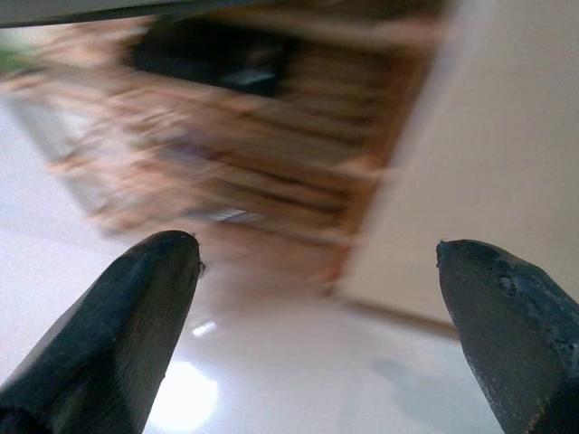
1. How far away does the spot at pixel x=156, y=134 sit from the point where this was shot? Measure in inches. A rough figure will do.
approximately 32 in
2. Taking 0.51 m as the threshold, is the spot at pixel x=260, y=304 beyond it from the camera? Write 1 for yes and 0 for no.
1
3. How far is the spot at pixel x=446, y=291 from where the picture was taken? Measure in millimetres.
approximately 98 mm
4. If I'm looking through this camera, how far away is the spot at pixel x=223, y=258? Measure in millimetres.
approximately 929 mm
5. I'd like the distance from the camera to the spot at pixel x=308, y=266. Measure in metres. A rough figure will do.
approximately 0.88 m
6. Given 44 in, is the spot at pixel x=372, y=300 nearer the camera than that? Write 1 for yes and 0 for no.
1
